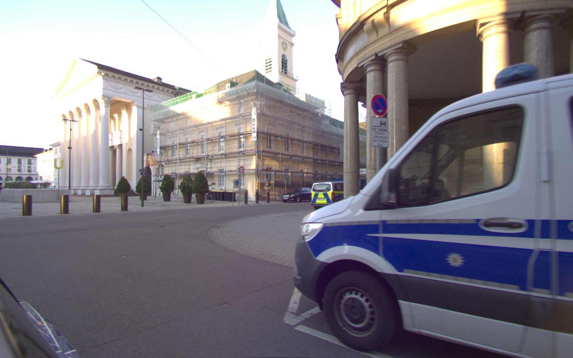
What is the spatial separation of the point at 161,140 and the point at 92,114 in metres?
15.1

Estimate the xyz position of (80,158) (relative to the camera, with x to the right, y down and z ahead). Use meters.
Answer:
(-36.02, -3.34, 53.14)

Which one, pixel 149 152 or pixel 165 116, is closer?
pixel 165 116

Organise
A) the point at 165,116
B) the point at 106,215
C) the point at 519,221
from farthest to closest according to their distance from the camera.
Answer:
the point at 165,116
the point at 106,215
the point at 519,221

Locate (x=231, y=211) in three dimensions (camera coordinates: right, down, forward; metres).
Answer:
(-3.36, 2.16, 19.69)

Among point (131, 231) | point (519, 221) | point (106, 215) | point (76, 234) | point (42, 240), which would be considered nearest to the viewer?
point (519, 221)

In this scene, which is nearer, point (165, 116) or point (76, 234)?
point (76, 234)

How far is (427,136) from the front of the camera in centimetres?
253

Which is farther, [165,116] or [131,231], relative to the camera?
[165,116]

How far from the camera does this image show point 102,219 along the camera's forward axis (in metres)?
14.3

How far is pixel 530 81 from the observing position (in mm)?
2155

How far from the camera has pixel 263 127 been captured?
1333 inches

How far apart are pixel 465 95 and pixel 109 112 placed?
53187 mm

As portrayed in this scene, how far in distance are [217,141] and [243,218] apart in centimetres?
2300

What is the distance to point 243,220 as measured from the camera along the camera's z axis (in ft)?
47.6

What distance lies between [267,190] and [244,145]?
240 inches

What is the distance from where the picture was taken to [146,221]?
1416 cm

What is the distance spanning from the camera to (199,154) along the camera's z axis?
39.1 m

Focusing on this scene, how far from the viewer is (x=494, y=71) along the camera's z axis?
7.81 feet

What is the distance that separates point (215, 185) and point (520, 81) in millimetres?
36053

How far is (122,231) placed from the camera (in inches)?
425

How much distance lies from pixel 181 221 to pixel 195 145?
27.5m

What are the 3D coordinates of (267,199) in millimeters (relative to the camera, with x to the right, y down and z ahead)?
(-1559, 2193, 31326)
